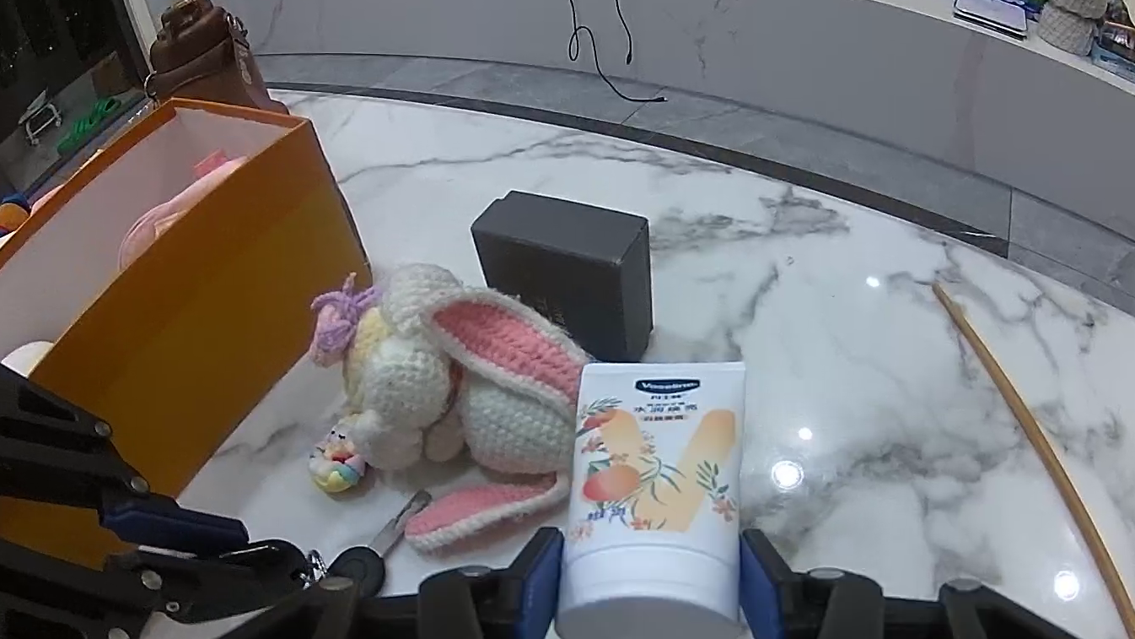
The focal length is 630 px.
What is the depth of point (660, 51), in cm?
123.5
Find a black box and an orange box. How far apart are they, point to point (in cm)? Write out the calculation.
Black box: at (576, 261), depth ≈ 25.3 cm
Orange box: at (173, 345), depth ≈ 23.7 cm
Difference across the image ≈ 20.0 cm
Depth difference = 25.3 - 23.7 = 1.6 cm
Distance = √(difference across the image² + depth difference²) = √(20.0² + 1.6²) = 20.1 cm
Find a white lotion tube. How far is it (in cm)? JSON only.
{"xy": [651, 535], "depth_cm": 12.6}
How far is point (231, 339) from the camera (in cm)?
26.9
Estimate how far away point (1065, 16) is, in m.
0.836
